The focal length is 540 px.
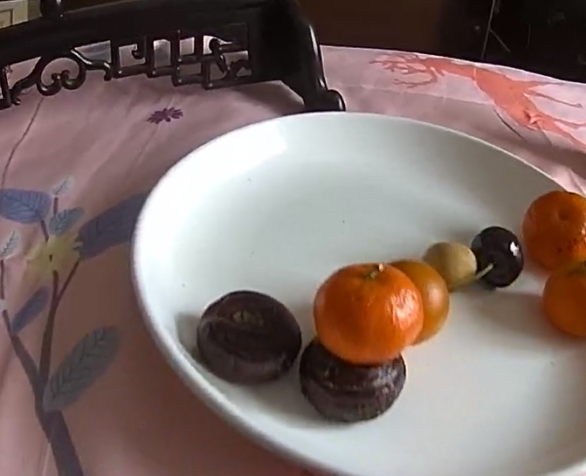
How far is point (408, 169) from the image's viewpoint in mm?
335

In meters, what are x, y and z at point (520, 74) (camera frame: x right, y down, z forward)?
(0.258, -0.202, 0.572)

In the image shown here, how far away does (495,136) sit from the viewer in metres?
0.425

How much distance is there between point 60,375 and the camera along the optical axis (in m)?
0.209

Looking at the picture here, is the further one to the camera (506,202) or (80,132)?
(80,132)

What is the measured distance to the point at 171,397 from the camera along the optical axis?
20.3cm

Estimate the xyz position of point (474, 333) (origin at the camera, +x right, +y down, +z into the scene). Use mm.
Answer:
(86, 43, 240)

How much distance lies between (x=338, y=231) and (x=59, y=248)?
150 mm

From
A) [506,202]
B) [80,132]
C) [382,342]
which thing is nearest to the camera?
[382,342]

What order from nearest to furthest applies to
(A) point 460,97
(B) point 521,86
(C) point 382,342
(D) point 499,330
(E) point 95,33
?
(C) point 382,342, (D) point 499,330, (E) point 95,33, (A) point 460,97, (B) point 521,86

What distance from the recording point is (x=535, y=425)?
7.81 inches

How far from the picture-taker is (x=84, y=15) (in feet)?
1.111

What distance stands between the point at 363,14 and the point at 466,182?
82.5cm

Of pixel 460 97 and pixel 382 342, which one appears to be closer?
pixel 382 342

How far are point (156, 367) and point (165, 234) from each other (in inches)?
2.47

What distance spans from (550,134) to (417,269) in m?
0.317

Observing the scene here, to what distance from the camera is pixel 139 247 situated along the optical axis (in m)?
0.221

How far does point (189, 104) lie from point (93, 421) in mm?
288

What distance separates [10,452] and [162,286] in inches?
3.68

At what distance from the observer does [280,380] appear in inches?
7.92

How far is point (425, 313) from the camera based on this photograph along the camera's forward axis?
21.3 cm

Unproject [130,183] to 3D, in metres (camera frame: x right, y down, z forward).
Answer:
(-0.098, -0.036, 0.318)
